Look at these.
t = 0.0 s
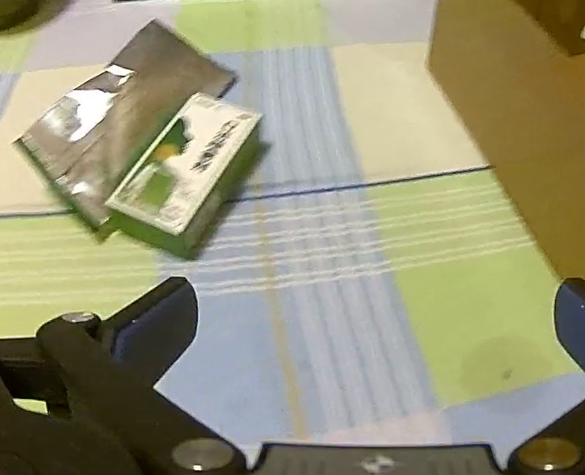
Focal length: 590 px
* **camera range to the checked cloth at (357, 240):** 38.4 centimetres
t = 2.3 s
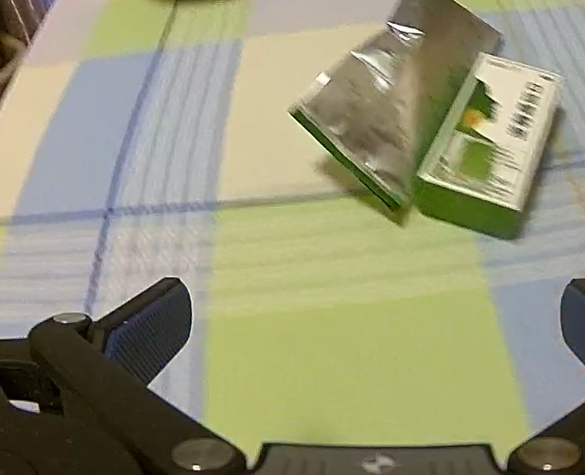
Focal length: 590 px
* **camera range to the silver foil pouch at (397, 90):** 32.6 centimetres
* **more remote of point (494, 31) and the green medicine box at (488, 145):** point (494, 31)
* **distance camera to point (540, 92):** 32.9 centimetres
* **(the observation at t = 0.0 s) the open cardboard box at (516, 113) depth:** 36.5 centimetres
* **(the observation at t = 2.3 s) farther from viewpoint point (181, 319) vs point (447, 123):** point (447, 123)
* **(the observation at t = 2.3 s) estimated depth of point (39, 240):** 35.8 centimetres
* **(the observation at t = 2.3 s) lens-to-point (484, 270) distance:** 30.2 centimetres
